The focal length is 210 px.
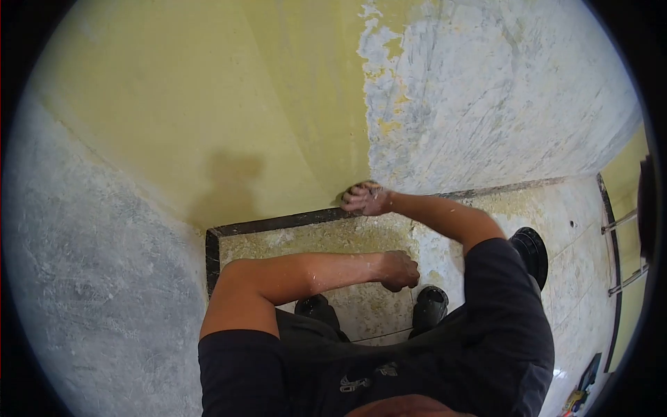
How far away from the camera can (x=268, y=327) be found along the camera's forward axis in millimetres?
208

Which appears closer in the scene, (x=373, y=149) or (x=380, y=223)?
(x=373, y=149)

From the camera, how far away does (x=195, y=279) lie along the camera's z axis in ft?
1.833

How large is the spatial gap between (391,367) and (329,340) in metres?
0.123

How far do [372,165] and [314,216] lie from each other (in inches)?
12.18

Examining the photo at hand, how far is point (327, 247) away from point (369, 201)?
0.886 ft

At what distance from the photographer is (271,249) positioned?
741 mm

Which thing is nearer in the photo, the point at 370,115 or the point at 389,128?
the point at 370,115

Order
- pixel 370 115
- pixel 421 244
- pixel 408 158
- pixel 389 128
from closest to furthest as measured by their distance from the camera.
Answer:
1. pixel 370 115
2. pixel 389 128
3. pixel 408 158
4. pixel 421 244

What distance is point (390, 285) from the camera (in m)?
0.378

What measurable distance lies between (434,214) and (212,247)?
735mm

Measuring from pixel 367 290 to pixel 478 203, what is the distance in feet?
1.942

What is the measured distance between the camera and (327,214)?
71.8cm

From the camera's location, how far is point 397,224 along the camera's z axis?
2.446 ft

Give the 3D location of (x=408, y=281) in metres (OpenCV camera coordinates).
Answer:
(0.152, 0.138, 0.373)

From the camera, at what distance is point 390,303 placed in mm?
645

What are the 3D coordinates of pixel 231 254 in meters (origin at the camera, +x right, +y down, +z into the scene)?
(-0.372, 0.172, 0.742)

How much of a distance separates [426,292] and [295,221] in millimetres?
514

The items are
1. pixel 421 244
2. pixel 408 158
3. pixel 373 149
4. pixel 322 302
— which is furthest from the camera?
pixel 421 244

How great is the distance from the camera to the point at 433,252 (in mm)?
699

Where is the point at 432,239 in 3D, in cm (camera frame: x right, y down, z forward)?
(38.0, 11.2, 71.5)

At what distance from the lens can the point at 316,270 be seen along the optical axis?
294mm
